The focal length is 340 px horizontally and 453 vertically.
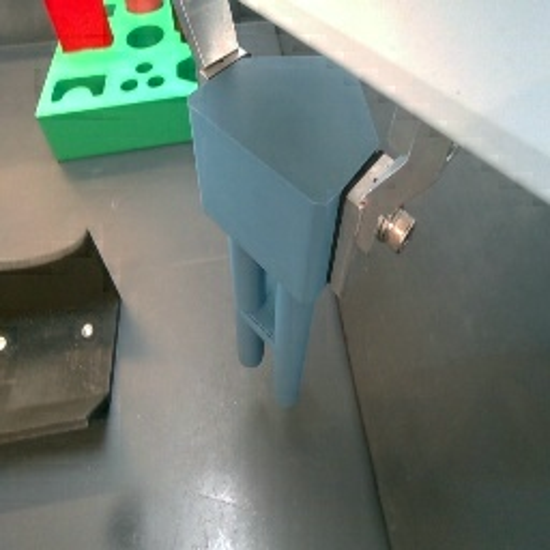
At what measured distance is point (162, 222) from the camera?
0.371 metres

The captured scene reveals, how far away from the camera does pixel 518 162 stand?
60 millimetres

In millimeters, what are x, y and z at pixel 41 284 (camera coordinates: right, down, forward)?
(-196, 6, 288)

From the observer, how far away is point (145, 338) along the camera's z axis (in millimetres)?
306

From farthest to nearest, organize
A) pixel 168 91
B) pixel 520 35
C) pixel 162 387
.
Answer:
pixel 168 91 → pixel 162 387 → pixel 520 35

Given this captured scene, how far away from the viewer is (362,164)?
114 millimetres

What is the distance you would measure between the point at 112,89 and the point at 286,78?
346mm

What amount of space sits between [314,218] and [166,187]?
0.320 meters

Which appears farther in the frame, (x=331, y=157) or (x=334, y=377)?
(x=334, y=377)

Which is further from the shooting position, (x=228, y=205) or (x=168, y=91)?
(x=168, y=91)

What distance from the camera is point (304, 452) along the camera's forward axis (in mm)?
261

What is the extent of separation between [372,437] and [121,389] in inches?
8.20

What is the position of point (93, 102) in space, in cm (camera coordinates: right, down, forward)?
(-20.5, -15.2, 38.8)

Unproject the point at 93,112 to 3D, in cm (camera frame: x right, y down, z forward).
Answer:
(-20.4, -14.2, 38.7)

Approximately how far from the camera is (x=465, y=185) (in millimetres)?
245

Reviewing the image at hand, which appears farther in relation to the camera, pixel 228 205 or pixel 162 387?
pixel 162 387

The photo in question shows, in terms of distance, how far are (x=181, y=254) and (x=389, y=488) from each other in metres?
0.247

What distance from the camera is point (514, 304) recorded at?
0.204 metres

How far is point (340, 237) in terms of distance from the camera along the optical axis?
12.2cm

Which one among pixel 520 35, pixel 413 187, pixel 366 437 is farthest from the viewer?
pixel 366 437

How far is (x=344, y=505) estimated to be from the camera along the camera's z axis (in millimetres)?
245

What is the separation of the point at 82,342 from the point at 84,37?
1.053ft

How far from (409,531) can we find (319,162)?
0.202 metres
